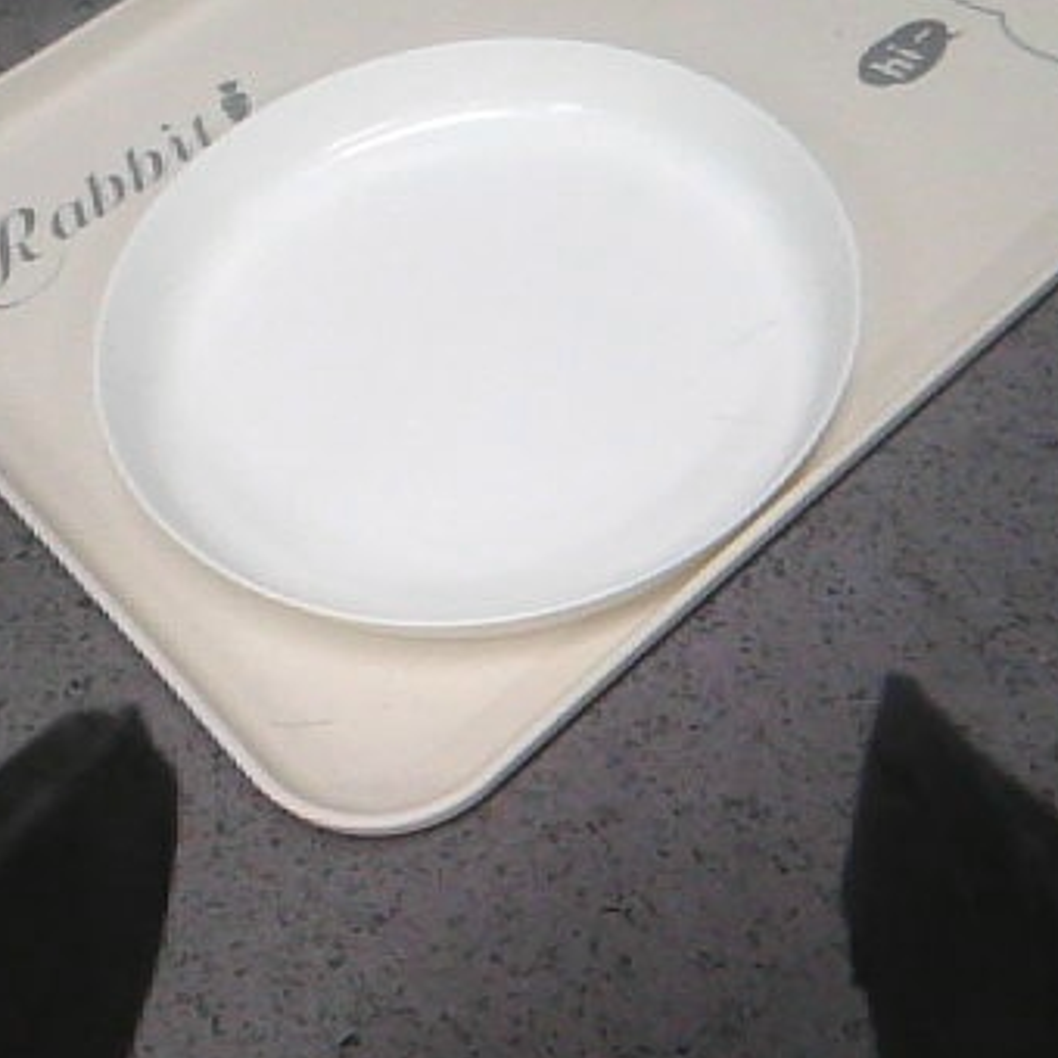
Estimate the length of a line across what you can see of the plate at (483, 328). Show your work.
Physical size ≈ 18.2 cm
Edges: (98, 337), (857, 337)
Size in pixels = 857 − 98 = 759 px
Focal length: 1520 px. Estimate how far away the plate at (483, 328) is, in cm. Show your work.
Depth = focal length × physical size / size in pixels = 1520 × 18.2 / 759 = 36.4 cm
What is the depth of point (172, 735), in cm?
32.9
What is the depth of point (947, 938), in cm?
9.9
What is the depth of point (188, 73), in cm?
45.6
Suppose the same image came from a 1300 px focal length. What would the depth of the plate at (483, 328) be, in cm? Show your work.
Depth = focal length × physical size / size in pixels = 1300 × 18.2 / 759 = 31.2 cm
